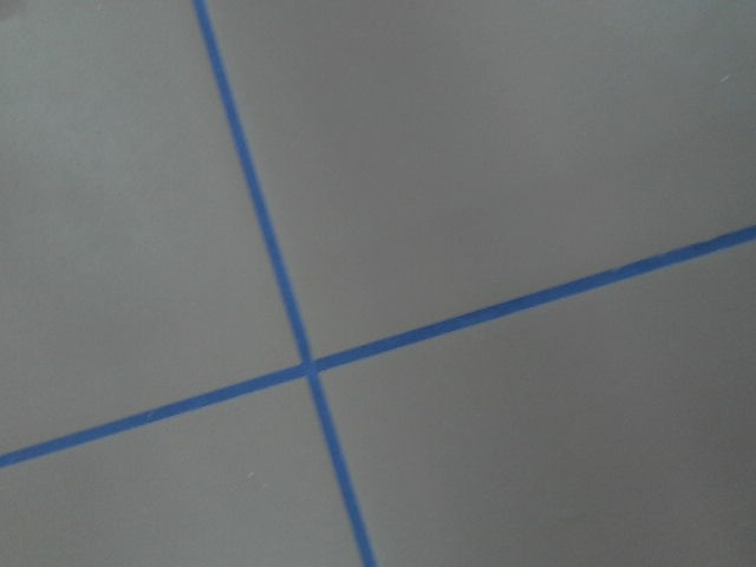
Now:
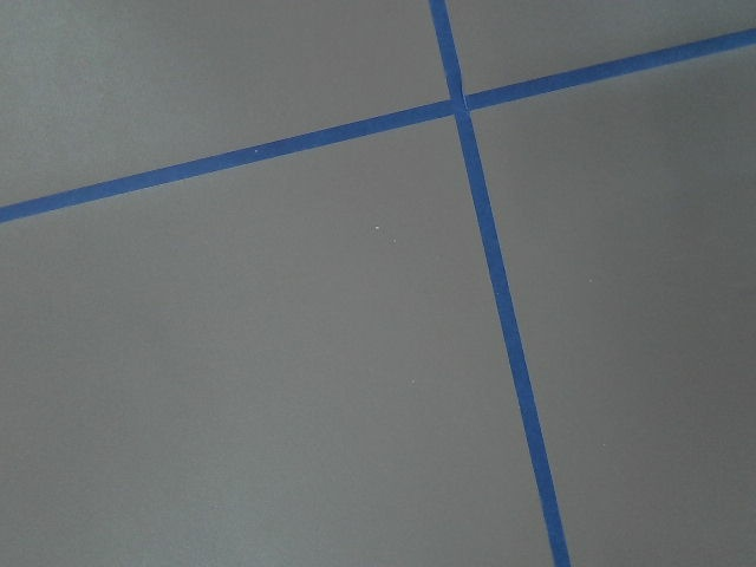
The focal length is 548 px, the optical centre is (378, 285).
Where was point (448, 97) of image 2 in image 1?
[299, 362]
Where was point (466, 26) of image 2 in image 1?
[310, 303]
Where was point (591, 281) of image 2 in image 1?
[431, 514]
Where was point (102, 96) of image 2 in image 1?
[31, 375]
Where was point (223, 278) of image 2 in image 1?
[130, 522]
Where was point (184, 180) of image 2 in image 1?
[96, 441]
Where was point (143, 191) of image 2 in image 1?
[65, 452]
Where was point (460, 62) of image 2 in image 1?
[307, 332]
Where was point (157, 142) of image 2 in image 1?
[74, 411]
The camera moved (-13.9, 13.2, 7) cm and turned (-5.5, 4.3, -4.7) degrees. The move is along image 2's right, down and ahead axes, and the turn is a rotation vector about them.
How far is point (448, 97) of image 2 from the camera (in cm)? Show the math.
In image 1: (299, 362)
Lens distortion: small
With the camera's turn undone = (299, 362) rotated by (5.5, -4.3, 4.7) degrees = (253, 301)
Shift in y = 301 - 97 = 204 px
Pixels from centre = 301 - 285 = 16 px
Depth = (focal length * move down - pixels from centre * move ahead) / shift = (548 * 13.2 - 16 * 7) / 204 = (7233.6 - 112) / 204 = 7121.6 / 204 = 34.9 cm
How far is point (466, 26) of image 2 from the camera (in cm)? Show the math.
In image 1: (310, 303)
Lens distortion: small
With the camera's turn undone = (310, 303) rotated by (5.5, -4.3, 4.7) degrees = (269, 243)
Shift in y = 243 - 26 = 217 px
Pixels from centre = 243 - 285 = -42 px
Depth = (focal length * move down - pixels from centre * move ahead) / shift = (548 * 13.2 - (-42) * 7) / 217 = (7233.6 - (-294)) / 217 = 7527.6 / 217 = 34.7 cm
